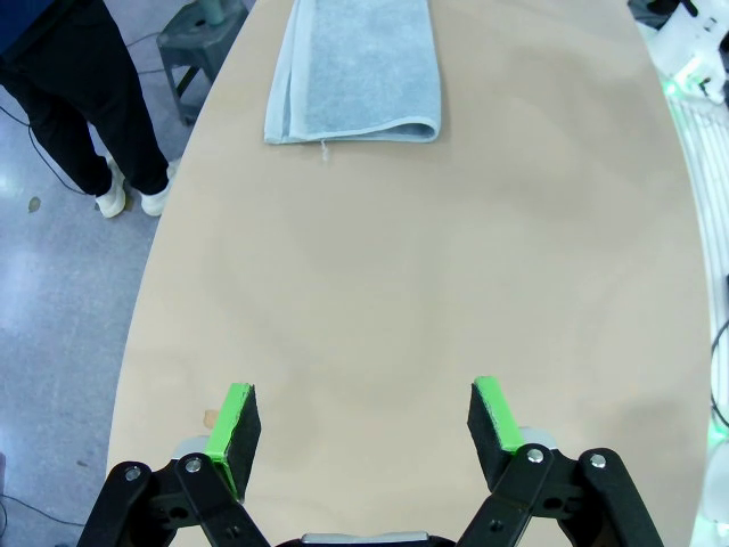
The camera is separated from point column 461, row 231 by 15 inches.
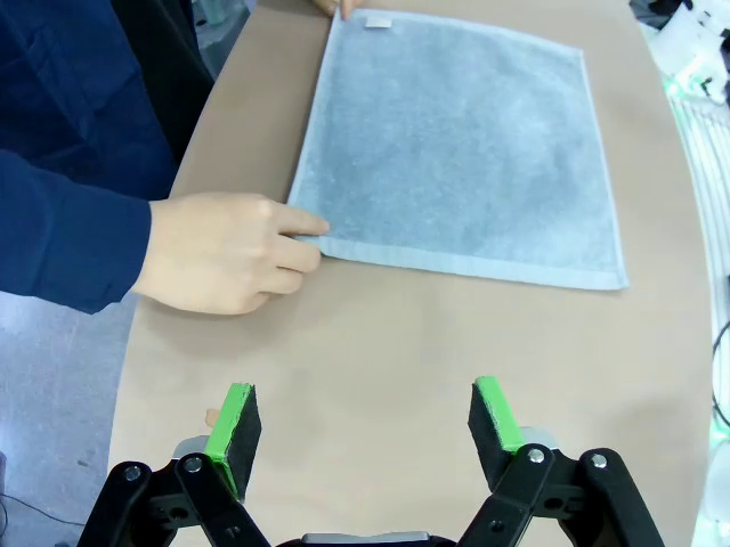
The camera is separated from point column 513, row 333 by 13 inches.
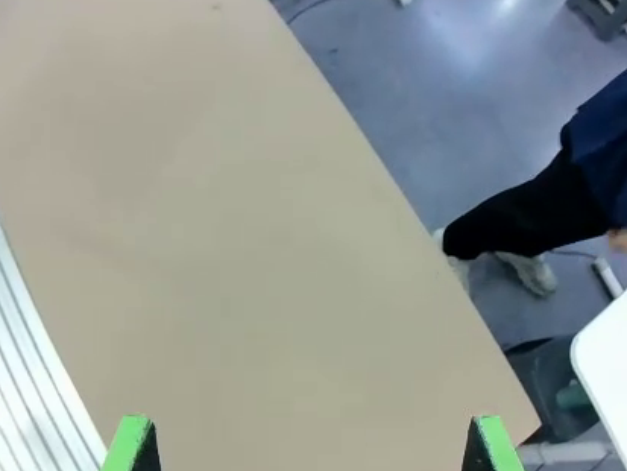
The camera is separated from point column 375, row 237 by 34 inches.
